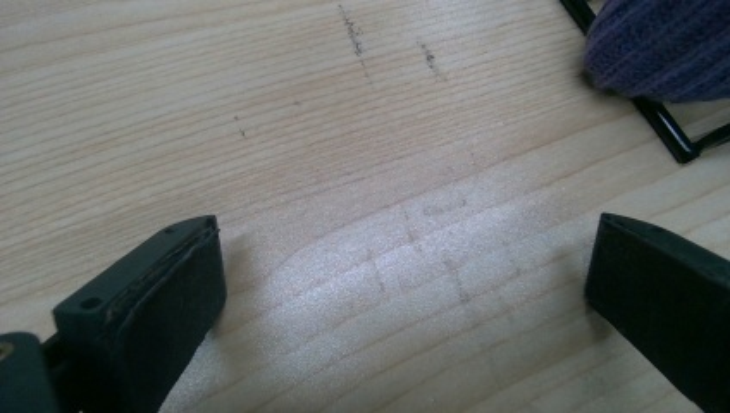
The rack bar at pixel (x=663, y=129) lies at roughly 0.109 meters from the camera.
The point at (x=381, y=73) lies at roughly 0.119 meters from the camera.
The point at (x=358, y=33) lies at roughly 0.124 meters from the camera.
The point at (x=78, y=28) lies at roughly 0.125 meters from the camera.
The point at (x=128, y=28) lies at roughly 0.125 meters from the camera.
